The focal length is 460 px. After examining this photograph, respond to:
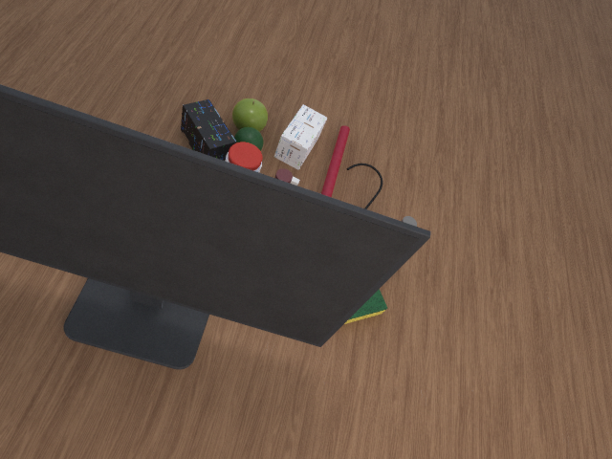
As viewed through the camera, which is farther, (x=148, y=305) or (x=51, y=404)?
(x=148, y=305)

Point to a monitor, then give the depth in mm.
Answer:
(181, 236), 579 mm

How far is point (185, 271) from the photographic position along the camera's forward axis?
2.148 feet

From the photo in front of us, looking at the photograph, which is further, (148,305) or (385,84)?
(385,84)

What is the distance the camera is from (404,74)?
1.398 meters

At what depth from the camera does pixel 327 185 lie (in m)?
1.053

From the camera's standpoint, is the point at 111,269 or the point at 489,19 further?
the point at 489,19

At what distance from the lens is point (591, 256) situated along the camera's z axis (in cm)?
121.3

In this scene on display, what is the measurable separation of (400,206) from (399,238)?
63.7 centimetres

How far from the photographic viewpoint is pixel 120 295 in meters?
0.808

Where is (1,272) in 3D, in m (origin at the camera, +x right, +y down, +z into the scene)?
(-0.515, 0.072, 0.782)

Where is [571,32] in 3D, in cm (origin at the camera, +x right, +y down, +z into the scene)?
(106.8, -79.1, 186.2)

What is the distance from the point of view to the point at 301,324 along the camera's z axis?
729 mm

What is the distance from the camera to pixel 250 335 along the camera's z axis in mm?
847

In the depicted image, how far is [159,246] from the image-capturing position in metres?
0.610

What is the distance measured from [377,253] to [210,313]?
35.2 cm

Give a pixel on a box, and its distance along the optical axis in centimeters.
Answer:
[300, 137], 103.6 centimeters

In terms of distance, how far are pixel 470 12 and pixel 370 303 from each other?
1.330 meters

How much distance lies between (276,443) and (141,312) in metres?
0.319
